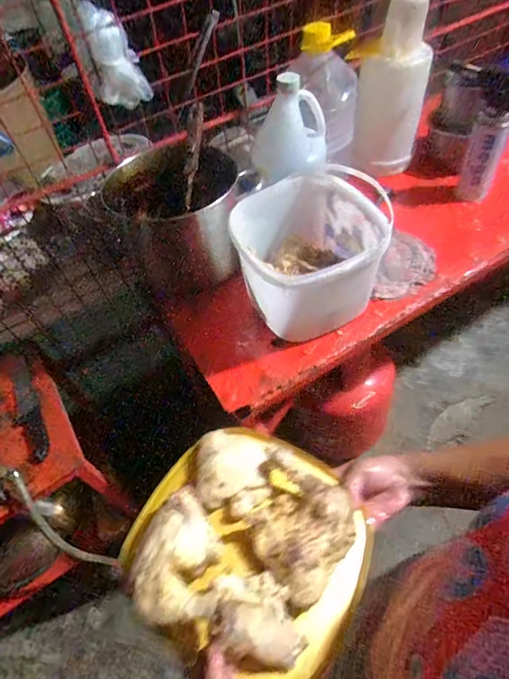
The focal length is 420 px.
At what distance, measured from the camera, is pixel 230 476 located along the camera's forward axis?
42.5 cm

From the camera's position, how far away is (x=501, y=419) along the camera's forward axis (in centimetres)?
135.8

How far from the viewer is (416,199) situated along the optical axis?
2.911 ft

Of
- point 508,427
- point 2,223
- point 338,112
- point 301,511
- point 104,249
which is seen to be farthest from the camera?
point 508,427

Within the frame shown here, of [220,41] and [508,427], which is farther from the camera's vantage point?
[508,427]

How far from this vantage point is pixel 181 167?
2.606 feet

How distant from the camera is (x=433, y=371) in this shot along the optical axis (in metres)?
1.52

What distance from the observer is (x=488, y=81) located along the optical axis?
2.494ft

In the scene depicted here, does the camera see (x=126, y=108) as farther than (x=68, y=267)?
No

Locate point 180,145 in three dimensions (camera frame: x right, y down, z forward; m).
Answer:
(-0.141, -0.370, 0.796)

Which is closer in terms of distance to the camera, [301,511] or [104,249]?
[301,511]

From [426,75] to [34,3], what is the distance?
2.257 feet

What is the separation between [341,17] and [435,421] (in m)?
1.16

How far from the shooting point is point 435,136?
84.7 cm

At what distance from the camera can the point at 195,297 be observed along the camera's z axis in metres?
0.88

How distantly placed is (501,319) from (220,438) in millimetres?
1441

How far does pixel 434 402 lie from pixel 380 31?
3.548 feet

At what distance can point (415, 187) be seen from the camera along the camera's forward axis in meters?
0.88

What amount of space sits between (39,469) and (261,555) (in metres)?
0.59

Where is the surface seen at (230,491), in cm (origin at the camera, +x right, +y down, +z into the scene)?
(-2.4, 15.3, 41.9)

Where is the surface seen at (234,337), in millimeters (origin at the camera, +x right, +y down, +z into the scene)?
(-44, -4, 920)

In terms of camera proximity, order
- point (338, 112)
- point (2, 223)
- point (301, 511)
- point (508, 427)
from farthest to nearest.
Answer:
point (508, 427), point (2, 223), point (338, 112), point (301, 511)

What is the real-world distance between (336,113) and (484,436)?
1107 millimetres
